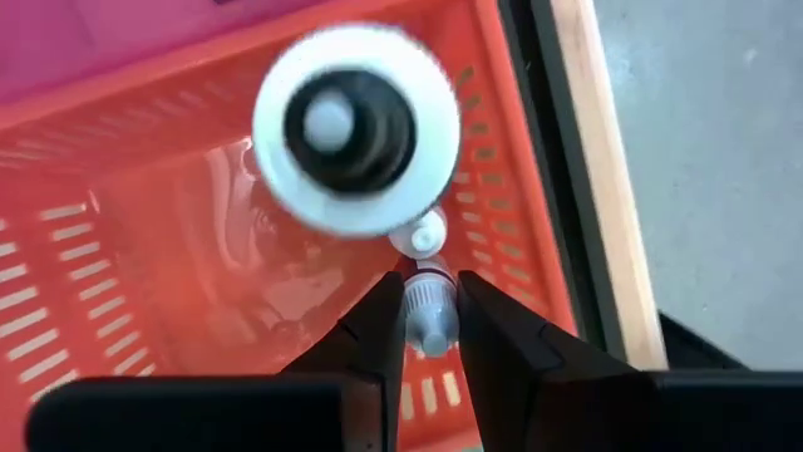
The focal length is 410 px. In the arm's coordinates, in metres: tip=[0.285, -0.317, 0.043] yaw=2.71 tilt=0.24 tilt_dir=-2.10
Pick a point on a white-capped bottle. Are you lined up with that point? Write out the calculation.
White-capped bottle: pixel (430, 309)
Going straight down, the gripper lands at: (437, 293)
Error right in the picture ≈ -0.003 m
Error up in the picture ≈ 0.000 m
Picture right, in the arm's axes = (cos(yaw), sin(yaw)) = (cos(2.71), sin(2.71)) = (-0.908, 0.418)
Picture up, in the arm's axes = (-sin(yaw), cos(yaw)) = (-0.418, -0.908)
Move = error right × picture right + error up × picture up = -0.003 × (-0.908, 0.418) + 0.000 × (-0.418, -0.908) = (0.003, -0.001) m
New position = tip + move = (0.285, -0.317) + (0.003, -0.001) = (0.288, -0.318) m
Length of the move = √(0.003² + (-0.001)²) = 0.003 m
Lined up (within 0.02 m)? 0.003 < 0.02, so yes
